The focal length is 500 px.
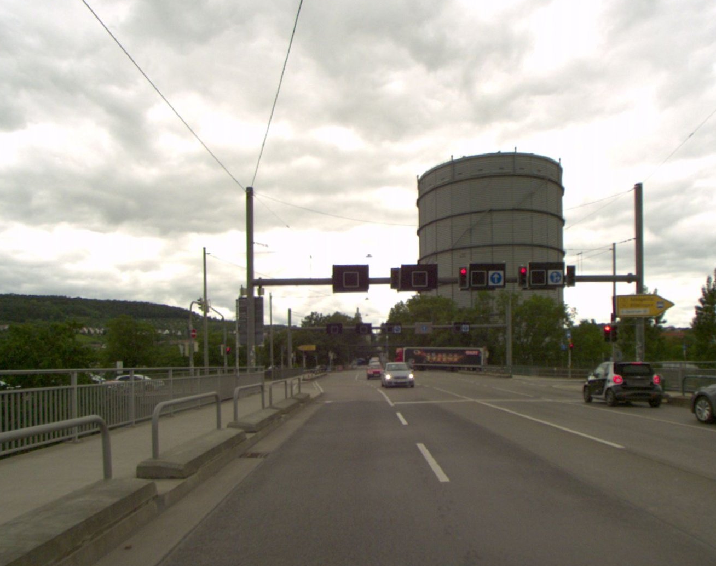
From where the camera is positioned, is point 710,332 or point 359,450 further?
point 710,332

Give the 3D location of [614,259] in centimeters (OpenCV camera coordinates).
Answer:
(2183, -189, 4303)

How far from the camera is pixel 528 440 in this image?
9780 millimetres

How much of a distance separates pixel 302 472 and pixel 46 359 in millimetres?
20754

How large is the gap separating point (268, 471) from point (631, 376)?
13.4 meters

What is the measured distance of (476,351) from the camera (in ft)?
257

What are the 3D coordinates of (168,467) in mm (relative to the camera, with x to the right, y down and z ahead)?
(-2525, 2430, 6356)

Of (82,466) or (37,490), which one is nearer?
(37,490)

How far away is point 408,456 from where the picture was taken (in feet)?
28.0

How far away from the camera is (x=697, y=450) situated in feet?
28.2

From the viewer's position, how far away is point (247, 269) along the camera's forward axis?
2523 centimetres

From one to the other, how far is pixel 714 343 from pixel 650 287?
526 cm

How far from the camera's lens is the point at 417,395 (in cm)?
2376

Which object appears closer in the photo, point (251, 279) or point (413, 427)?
point (413, 427)

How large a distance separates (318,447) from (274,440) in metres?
1.52

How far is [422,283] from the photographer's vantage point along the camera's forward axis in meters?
24.7

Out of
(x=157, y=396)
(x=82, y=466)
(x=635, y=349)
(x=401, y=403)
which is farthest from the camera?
(x=635, y=349)

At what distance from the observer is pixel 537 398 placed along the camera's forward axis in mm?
21616

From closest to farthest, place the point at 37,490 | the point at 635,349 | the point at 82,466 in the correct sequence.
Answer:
the point at 37,490, the point at 82,466, the point at 635,349

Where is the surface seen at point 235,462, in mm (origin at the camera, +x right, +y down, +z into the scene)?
(-2076, 3023, 8096)

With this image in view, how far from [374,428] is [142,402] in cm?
563

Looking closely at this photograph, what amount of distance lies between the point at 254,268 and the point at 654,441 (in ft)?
64.3

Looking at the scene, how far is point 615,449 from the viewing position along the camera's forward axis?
875 cm
